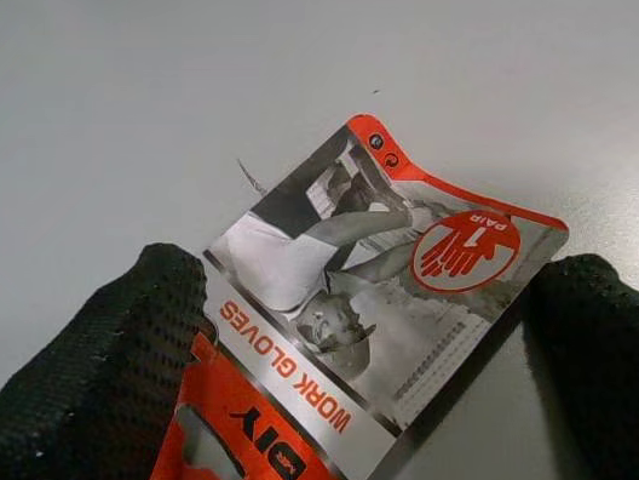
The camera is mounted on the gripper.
pixel of the orange glove packaging card ... (372, 309)
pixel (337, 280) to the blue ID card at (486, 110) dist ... Not found.
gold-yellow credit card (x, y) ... No gold-yellow credit card in view.
